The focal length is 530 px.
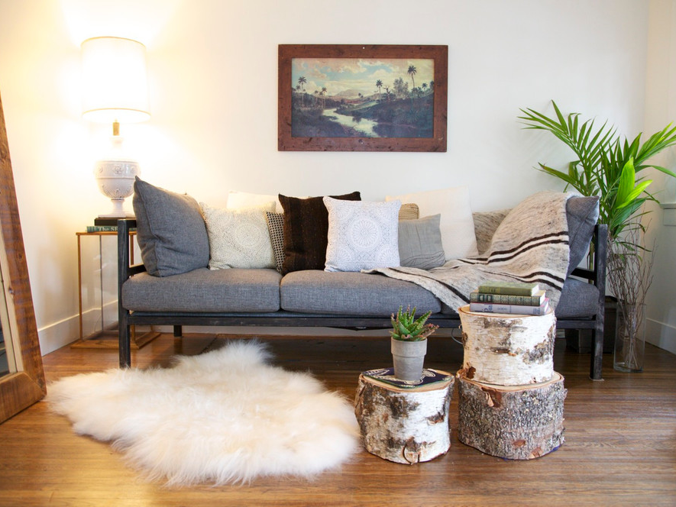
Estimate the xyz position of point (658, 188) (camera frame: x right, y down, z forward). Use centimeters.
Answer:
(199, -40, 330)

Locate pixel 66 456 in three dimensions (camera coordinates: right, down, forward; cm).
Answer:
(-87, 65, 167)

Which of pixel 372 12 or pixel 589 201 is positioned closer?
pixel 589 201

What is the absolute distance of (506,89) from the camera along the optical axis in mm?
3472

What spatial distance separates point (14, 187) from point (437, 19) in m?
2.67

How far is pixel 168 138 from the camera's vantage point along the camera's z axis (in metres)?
3.52

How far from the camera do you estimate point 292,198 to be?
302cm

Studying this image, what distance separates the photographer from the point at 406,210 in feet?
10.4

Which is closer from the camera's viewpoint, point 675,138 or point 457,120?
point 675,138

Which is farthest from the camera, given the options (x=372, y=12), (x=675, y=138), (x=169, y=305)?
(x=372, y=12)

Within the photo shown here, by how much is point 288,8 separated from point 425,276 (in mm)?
2070

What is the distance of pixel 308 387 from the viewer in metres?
2.24

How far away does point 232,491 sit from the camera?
147 cm

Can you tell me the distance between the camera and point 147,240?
2571mm

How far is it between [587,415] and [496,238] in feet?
3.59

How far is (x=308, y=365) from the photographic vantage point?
2.73 metres

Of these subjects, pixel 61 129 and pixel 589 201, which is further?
pixel 61 129

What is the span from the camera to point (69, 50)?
3282mm

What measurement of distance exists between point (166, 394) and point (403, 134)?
7.35ft

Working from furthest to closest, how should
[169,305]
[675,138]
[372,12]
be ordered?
[372,12]
[675,138]
[169,305]

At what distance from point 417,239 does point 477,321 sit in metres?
1.23

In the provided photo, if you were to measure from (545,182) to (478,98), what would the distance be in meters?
0.71

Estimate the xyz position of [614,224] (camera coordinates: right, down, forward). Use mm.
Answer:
(1520, -158, 2918)
